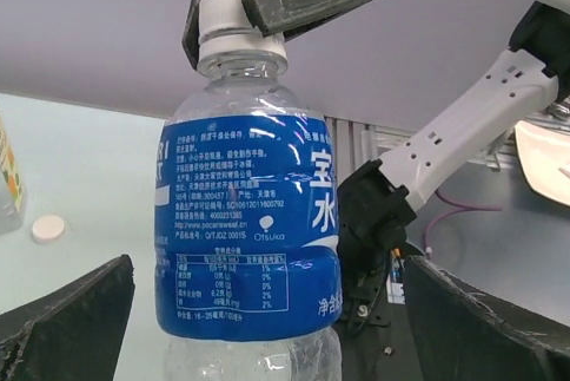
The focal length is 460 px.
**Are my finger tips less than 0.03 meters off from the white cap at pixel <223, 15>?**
no

